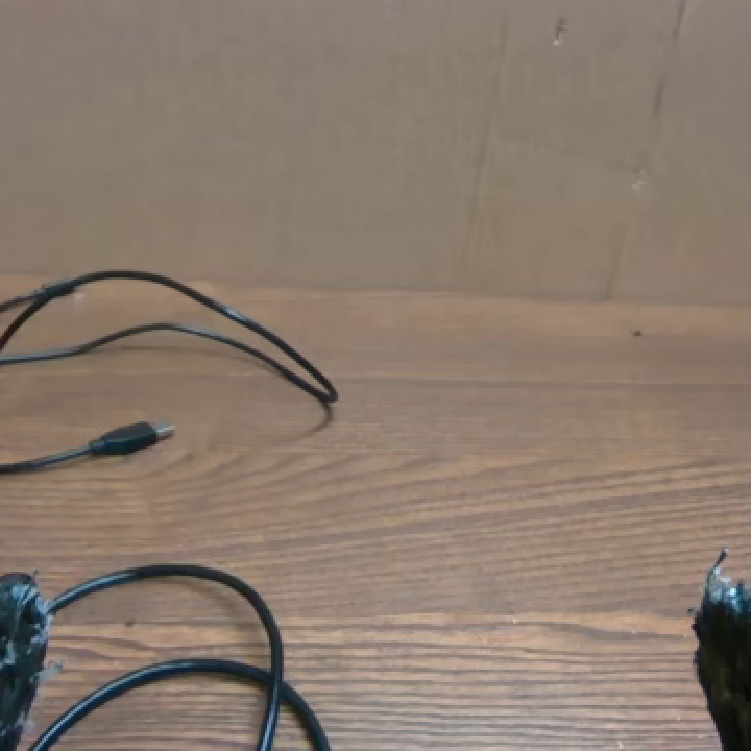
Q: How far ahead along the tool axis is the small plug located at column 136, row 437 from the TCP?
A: 0.264 m
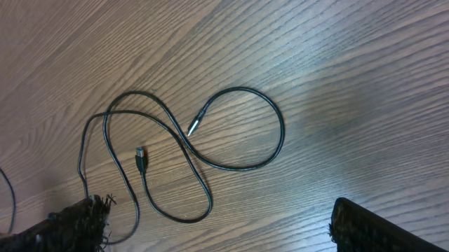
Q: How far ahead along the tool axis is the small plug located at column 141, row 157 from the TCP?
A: 0.234 m
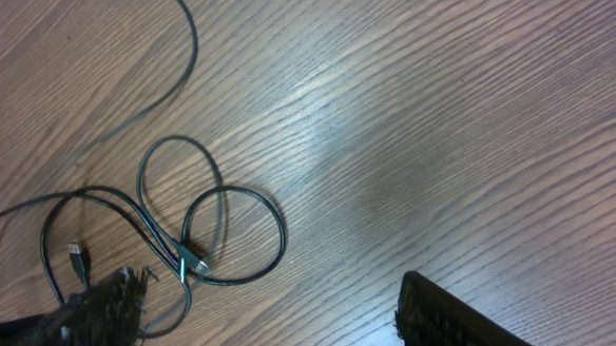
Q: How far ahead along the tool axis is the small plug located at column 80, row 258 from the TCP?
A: 0.227 m
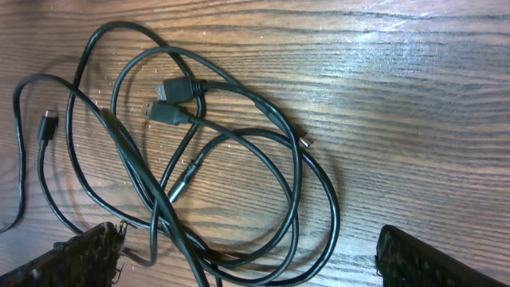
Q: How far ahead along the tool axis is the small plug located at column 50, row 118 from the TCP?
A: 0.158 m
